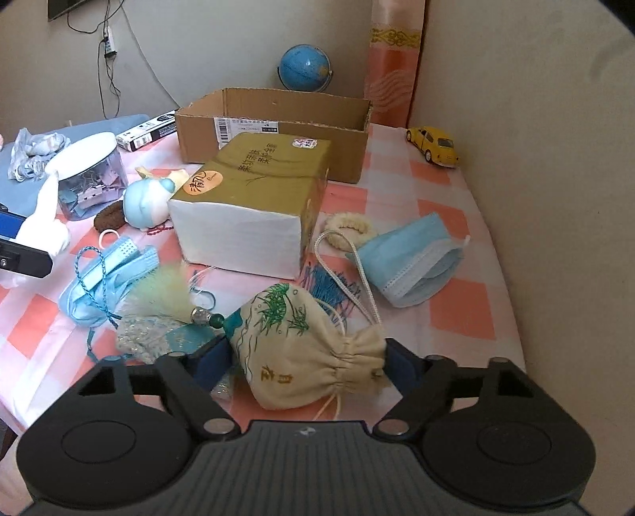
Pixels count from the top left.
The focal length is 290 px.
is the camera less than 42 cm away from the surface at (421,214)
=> yes
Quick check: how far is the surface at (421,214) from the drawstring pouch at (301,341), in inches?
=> 8.5 in
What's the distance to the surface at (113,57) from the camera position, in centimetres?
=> 100.8 cm
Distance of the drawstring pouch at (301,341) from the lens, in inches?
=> 5.0 in
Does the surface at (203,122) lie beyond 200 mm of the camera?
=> yes
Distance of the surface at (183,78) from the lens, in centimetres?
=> 113.1 cm
